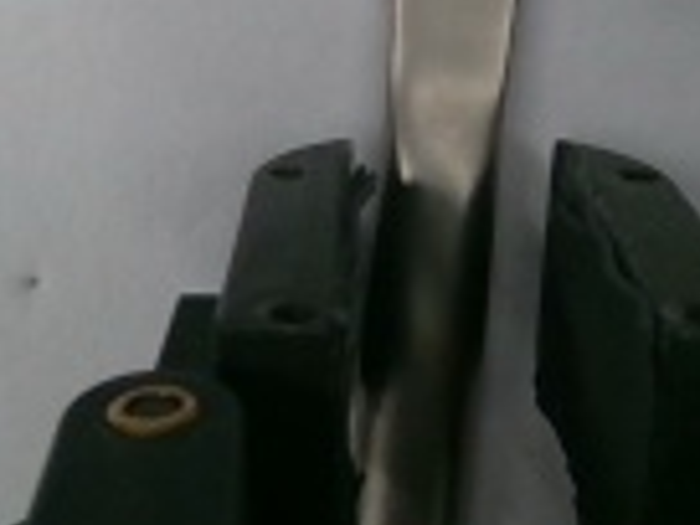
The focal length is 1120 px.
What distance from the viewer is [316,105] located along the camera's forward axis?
108 mm

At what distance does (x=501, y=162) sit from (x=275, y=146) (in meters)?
0.02

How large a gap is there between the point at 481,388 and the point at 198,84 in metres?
0.04

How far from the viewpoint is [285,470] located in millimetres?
72

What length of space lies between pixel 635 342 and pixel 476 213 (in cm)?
2.2

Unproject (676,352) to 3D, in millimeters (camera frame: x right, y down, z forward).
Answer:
(20, 5, 69)

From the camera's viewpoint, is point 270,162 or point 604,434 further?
point 270,162

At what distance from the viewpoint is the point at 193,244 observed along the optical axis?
11.0 cm

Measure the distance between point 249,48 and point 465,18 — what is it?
2.1 centimetres

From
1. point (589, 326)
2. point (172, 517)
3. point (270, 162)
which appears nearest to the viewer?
point (172, 517)

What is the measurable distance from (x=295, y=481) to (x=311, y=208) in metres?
0.02

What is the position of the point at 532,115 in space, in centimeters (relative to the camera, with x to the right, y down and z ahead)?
(1.7, -1.4, 10.6)

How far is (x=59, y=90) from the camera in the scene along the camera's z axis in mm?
108

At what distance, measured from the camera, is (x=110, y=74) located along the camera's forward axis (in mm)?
108

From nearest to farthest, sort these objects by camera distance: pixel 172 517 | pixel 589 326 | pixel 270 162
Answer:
pixel 172 517 → pixel 589 326 → pixel 270 162

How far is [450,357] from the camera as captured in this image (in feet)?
0.30

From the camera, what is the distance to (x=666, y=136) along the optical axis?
0.11 m

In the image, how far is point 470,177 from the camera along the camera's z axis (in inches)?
3.65

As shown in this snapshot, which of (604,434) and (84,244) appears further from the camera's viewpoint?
(84,244)

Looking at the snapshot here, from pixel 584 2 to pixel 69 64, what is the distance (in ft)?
0.16

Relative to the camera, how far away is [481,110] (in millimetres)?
102

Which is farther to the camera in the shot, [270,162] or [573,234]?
[270,162]

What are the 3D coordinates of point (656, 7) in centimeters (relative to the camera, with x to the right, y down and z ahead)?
(2.9, -2.4, 10.5)
